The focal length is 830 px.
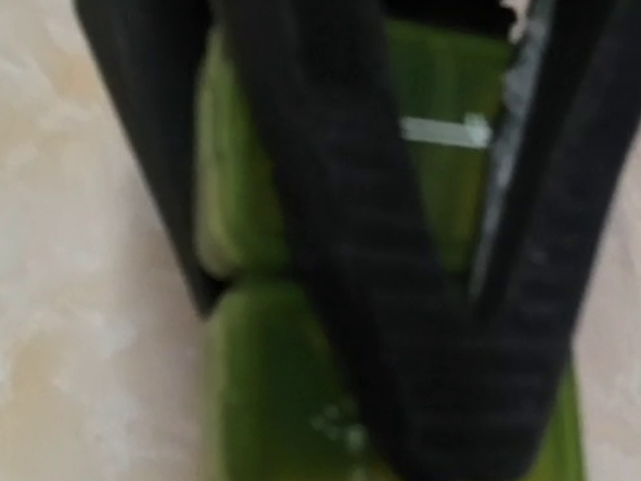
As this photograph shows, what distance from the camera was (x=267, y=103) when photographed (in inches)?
2.84

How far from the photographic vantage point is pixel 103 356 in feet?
0.63

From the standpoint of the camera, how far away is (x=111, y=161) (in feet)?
0.68

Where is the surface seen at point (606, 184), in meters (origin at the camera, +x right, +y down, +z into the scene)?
(0.029, -0.006, 0.082)

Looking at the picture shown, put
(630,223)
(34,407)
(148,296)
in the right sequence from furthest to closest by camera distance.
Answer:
(630,223) → (148,296) → (34,407)

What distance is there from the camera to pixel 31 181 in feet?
0.64

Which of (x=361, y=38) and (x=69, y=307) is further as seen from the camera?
(x=69, y=307)

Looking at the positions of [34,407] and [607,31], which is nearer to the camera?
[607,31]

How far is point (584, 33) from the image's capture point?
3.28 inches

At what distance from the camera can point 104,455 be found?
0.606ft

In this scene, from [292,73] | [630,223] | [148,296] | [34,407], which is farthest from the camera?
[630,223]

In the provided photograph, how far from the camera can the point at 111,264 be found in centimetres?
20.0

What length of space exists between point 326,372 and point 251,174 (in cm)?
1.9

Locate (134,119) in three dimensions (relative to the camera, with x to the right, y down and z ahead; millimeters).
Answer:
(-24, -15, 105)

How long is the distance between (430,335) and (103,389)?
134 millimetres

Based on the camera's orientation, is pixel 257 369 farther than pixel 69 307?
No

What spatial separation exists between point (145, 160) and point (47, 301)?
0.316 ft

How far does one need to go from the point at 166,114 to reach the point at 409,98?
0.03 metres

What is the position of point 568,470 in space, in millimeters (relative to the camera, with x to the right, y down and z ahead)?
(26, 25, 84)

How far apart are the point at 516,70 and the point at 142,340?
0.438 ft

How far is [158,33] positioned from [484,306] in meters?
0.06

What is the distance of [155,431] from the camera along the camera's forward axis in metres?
0.19

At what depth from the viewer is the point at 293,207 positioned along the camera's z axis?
0.07 metres
